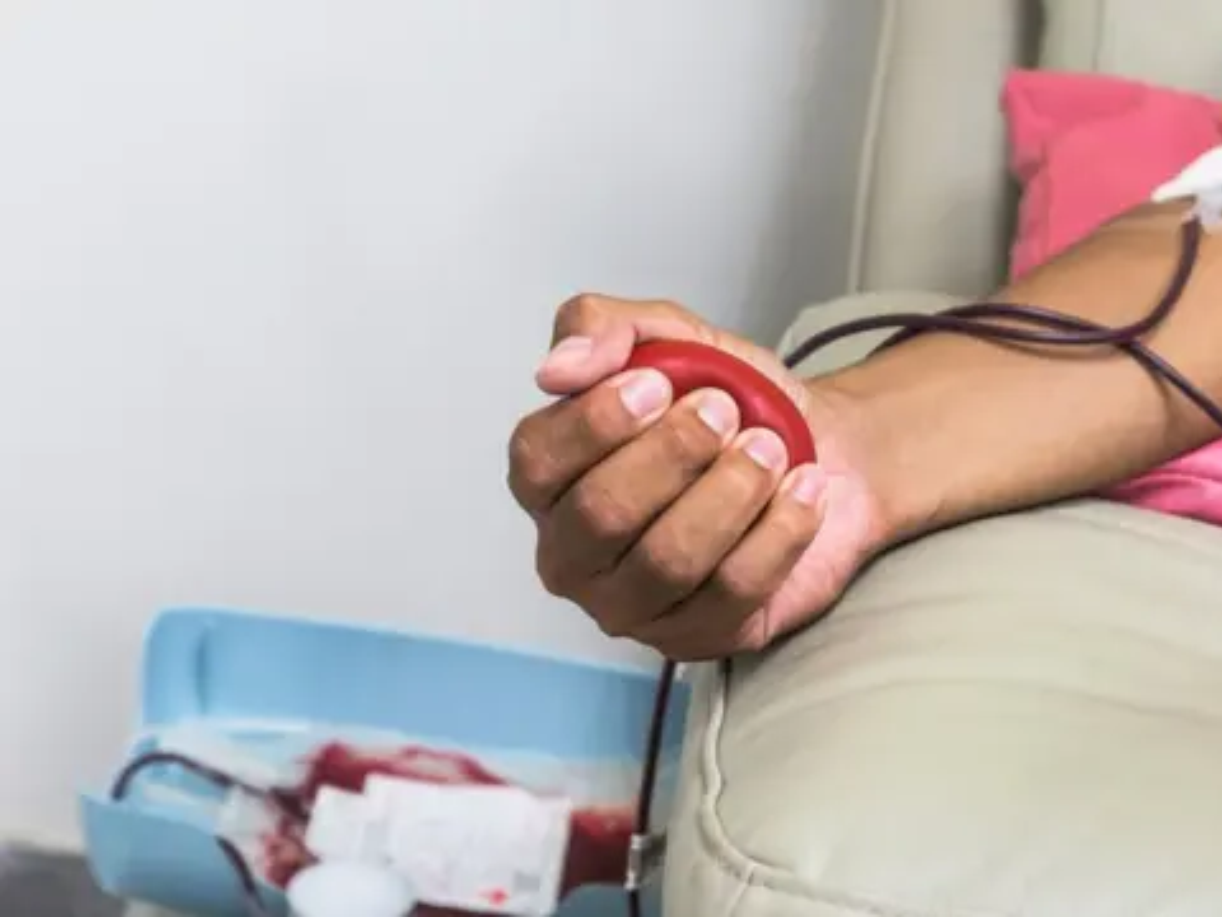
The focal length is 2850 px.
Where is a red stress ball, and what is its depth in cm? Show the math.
Location: (731, 383)
Endpoints: (640, 345), (813, 439)
Size in pixels = √((813 − 640)² + (439 − 345)²) = 197 px
Actual size ≈ 6.0 cm
Depth = focal length × actual size / size in pixels = 2850 × 6.0 / 197 = 86.8 cm
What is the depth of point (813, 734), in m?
0.835
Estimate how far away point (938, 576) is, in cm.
91.2
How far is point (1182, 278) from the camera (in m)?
1.021
